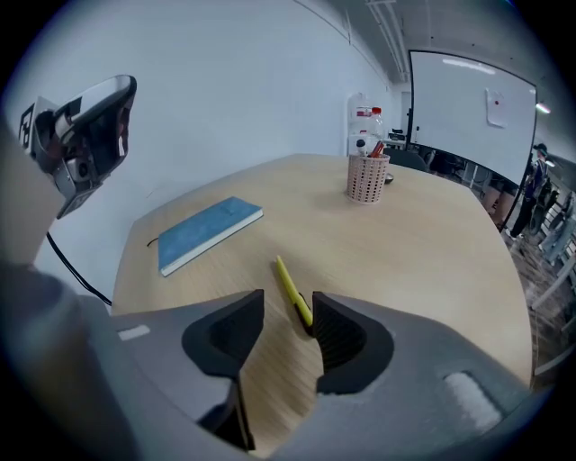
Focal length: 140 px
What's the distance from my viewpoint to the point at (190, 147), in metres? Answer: approx. 0.451 metres
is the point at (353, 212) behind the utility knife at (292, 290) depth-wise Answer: yep
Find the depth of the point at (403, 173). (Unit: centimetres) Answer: approx. 42.3 centimetres
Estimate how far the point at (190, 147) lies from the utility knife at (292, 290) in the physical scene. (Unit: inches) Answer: approx. 26.3 inches
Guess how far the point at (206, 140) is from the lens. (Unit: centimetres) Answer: approx. 48.6 centimetres
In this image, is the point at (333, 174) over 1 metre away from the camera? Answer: nope
